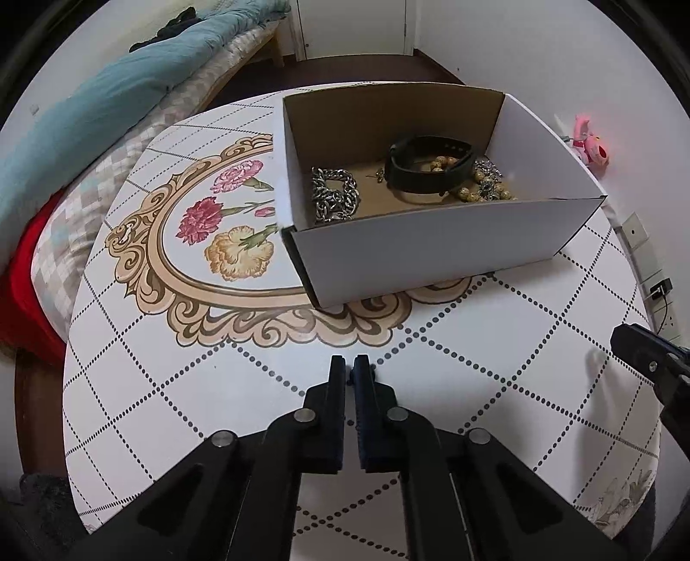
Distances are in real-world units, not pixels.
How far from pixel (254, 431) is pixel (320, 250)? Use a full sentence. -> The 3D distance between pixel (320, 250) and pixel (254, 431) comes to 4 in.
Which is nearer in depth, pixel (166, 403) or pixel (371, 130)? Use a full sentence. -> Of the two, pixel (166, 403) and pixel (371, 130), the one nearest the camera is pixel (166, 403).
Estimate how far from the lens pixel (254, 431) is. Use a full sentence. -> By my estimate, pixel (254, 431) is 5 in from the camera.
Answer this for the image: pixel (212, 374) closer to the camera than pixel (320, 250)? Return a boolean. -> False
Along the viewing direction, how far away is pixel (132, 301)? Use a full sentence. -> The distance from the camera to pixel (132, 301) comes out to 6 in.
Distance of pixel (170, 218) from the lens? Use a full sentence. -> From where the picture was taken, pixel (170, 218) is about 7 in away.
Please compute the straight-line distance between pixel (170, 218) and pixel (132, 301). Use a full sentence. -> The actual distance between pixel (170, 218) and pixel (132, 301) is close to 3 in.
